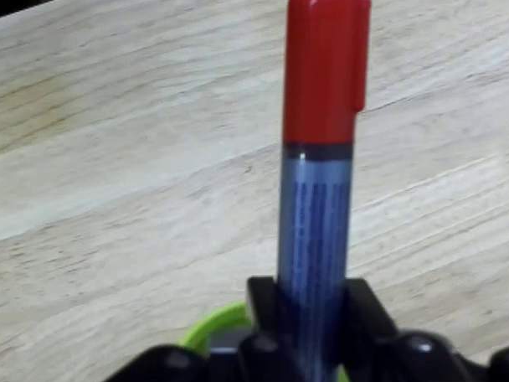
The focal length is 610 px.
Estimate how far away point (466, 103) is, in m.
0.372
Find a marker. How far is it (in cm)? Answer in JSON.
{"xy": [321, 137], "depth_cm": 14.8}
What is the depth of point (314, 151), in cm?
14.9
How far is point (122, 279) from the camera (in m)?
0.346
